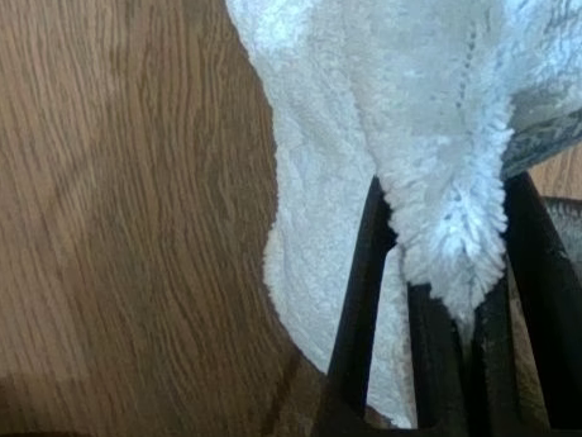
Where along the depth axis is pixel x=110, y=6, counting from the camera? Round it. Close to 45 centimetres.
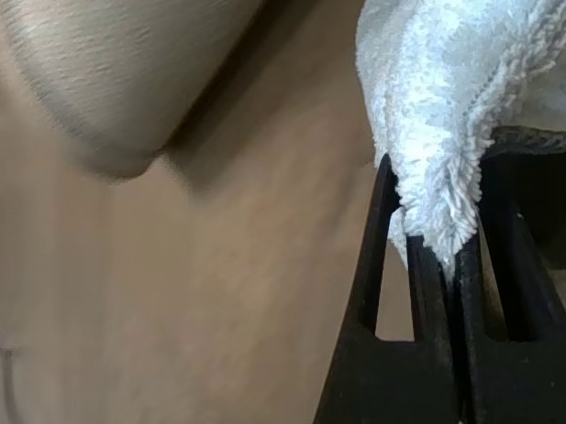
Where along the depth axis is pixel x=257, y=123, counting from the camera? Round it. Close to 36 centimetres.
